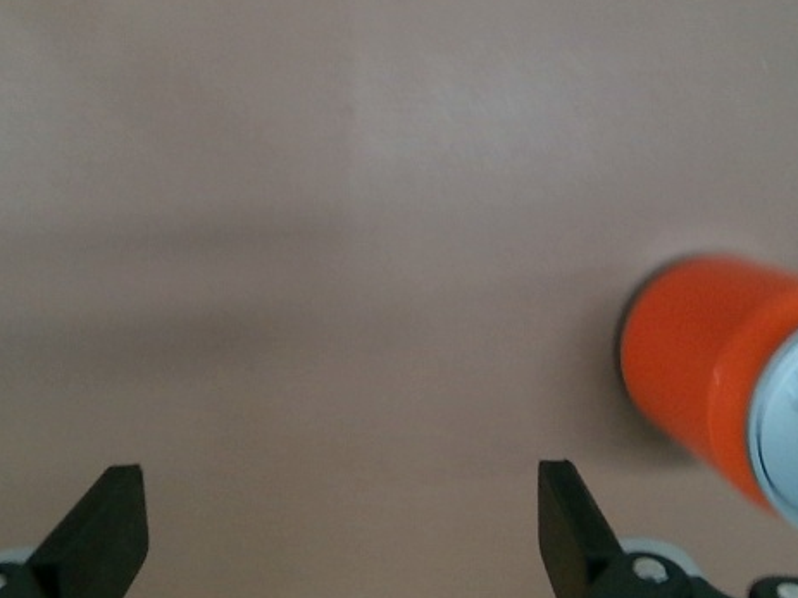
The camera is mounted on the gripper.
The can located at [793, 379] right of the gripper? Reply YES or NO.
YES
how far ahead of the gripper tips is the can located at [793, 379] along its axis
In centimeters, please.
27.6 centimeters along the approach axis.
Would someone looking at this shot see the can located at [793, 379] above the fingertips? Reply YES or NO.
YES.
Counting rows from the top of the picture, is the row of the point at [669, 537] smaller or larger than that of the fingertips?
The row number is larger for the point at [669, 537].
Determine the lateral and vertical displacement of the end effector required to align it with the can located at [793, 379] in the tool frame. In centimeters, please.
Go 29.0 centimeters right and 7.6 centimeters down.
